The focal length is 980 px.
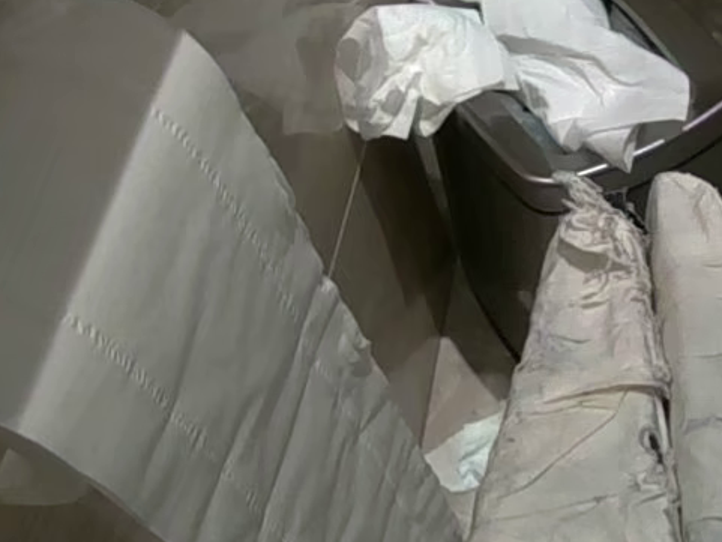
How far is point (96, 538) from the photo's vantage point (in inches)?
15.66

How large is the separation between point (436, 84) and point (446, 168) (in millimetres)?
72

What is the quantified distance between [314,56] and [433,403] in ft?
1.251

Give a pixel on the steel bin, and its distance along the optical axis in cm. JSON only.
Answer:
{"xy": [547, 150], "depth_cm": 61.0}

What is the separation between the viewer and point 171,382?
240 millimetres

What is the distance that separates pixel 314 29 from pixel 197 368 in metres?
0.356

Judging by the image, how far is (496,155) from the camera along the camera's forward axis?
613mm

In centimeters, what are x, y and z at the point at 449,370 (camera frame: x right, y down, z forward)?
(8.0, 8.8, 86.8)

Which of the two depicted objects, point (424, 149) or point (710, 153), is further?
point (424, 149)

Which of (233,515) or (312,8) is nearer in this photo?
(233,515)

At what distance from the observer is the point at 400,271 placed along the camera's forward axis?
29.94 inches

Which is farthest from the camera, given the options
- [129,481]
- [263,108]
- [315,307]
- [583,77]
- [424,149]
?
[424,149]

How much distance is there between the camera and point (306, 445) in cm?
31.4

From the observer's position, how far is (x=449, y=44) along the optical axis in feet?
2.165

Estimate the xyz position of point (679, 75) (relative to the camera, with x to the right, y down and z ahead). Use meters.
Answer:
(0.210, -0.129, 0.623)

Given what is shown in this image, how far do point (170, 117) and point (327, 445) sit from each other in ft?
0.435

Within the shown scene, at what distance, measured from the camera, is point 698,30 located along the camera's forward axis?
64.4cm

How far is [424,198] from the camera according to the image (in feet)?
2.686
